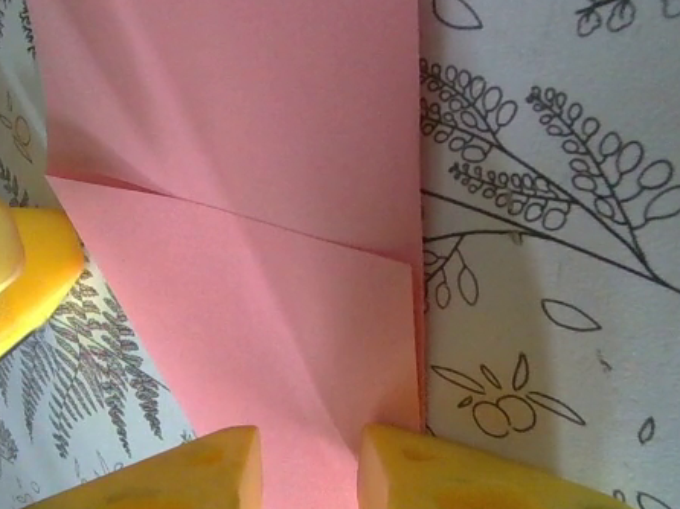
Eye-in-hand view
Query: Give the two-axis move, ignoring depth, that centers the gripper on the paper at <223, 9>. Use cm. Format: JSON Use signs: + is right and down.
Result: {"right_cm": -1.4, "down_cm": -6.4}
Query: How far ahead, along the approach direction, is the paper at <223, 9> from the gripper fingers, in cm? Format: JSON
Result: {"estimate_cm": 2.4}
